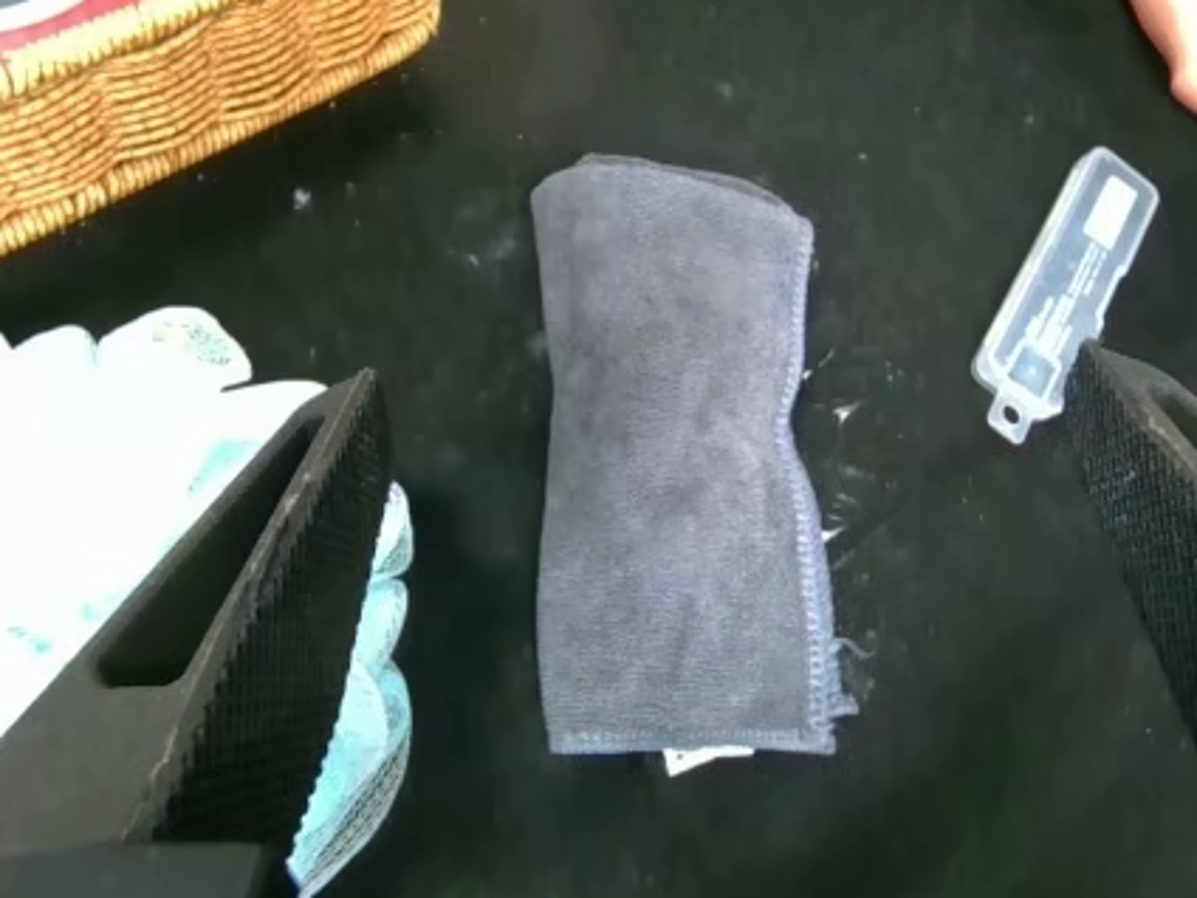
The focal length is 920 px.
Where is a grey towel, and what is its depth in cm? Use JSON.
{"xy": [687, 611], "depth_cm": 26.2}
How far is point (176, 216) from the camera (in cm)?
27.8
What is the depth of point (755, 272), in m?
0.29
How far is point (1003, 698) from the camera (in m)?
0.30
